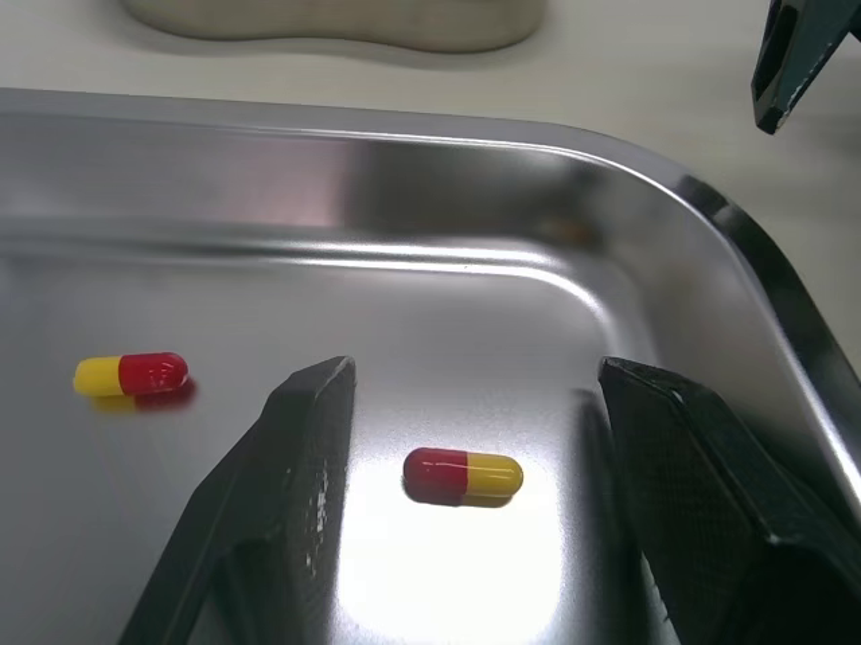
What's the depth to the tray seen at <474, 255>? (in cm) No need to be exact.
Roughly 13 cm from the viewpoint.
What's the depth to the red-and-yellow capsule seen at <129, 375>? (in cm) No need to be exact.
Roughly 10 cm from the viewpoint.
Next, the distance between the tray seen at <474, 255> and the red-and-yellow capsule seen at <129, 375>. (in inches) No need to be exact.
That's roughly 3 in.
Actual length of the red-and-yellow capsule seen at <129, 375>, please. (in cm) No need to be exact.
Best guess, 2 cm.
